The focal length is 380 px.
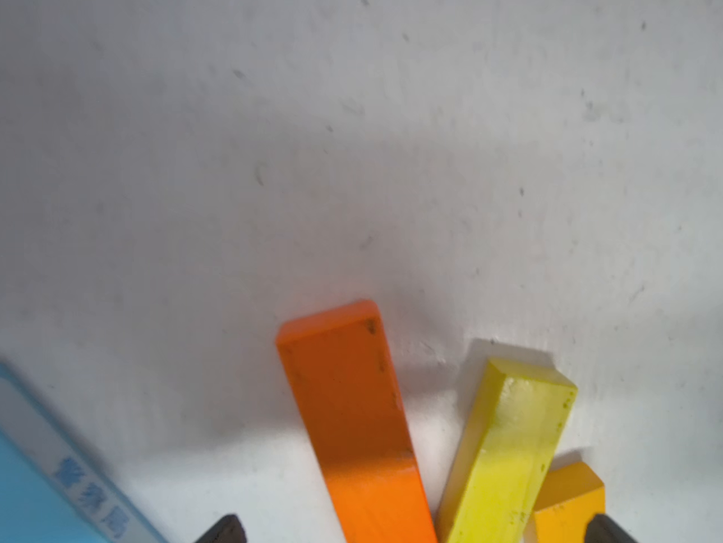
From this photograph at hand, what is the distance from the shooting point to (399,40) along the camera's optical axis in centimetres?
10.1

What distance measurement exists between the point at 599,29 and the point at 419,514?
0.479 feet

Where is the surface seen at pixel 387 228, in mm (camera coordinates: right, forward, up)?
(9, 111, 11)

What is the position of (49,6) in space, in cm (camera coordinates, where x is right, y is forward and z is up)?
(-6.7, 9.5, 5.3)

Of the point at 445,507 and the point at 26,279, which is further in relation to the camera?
the point at 445,507

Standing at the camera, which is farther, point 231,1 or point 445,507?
point 445,507

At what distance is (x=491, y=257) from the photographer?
4.58 inches

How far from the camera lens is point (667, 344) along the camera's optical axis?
0.425 ft

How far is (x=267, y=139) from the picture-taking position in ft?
0.340

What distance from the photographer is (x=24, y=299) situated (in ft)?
0.346

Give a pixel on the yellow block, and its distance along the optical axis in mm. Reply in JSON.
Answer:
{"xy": [502, 477], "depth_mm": 122}

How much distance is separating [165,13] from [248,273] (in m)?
0.059

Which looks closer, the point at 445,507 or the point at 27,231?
the point at 27,231

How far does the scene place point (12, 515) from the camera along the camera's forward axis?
0.105m

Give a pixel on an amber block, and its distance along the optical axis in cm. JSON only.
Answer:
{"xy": [563, 535], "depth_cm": 12.9}

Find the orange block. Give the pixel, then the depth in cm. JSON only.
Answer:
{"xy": [351, 429], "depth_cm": 10.7}

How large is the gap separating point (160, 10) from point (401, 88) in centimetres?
5.8

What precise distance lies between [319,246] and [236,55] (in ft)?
0.155

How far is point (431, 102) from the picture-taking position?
0.345 ft

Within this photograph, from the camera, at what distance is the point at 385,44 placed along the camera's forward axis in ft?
0.333
